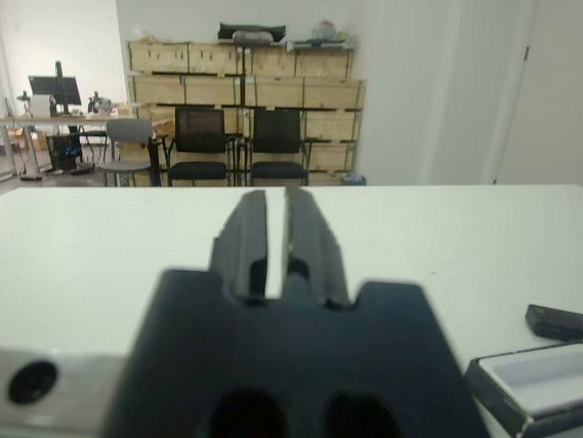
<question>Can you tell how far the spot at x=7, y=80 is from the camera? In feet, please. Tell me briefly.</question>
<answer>In camera coordinates, the spot at x=7, y=80 has a depth of 10.7 ft.</answer>
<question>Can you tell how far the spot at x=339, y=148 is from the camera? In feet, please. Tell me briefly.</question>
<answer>In camera coordinates, the spot at x=339, y=148 has a depth of 10.6 ft.</answer>
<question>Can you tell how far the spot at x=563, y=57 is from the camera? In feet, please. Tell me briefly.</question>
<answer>In camera coordinates, the spot at x=563, y=57 has a depth of 6.8 ft.</answer>
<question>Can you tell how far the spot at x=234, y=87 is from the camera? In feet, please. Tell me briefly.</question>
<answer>In camera coordinates, the spot at x=234, y=87 has a depth of 9.6 ft.</answer>
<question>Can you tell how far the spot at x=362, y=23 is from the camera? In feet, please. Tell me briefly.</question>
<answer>In camera coordinates, the spot at x=362, y=23 has a depth of 9.7 ft.</answer>
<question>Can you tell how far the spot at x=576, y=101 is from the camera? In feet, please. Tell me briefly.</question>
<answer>In camera coordinates, the spot at x=576, y=101 has a depth of 6.4 ft.</answer>
